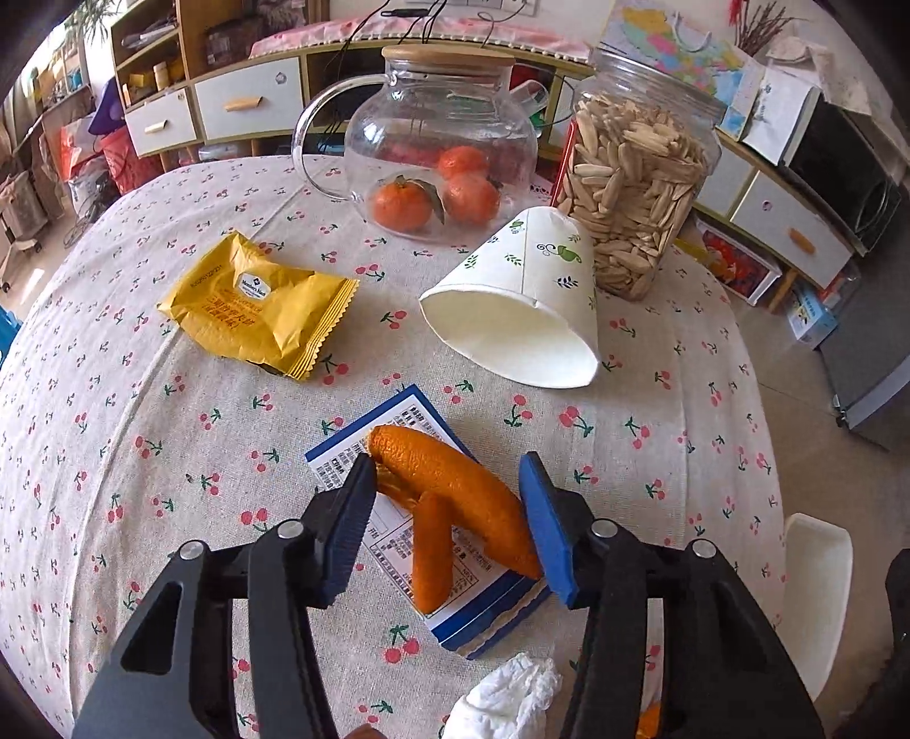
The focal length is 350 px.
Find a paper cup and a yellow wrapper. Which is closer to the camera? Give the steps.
Paper cup: pixel (516, 306), depth: about 13.6 cm
Yellow wrapper: pixel (242, 306), depth: about 17.2 cm
Depths: 13.6 < 17.2
Answer: paper cup
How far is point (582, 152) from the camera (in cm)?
15.4
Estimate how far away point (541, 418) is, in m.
0.162
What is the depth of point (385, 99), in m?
0.162
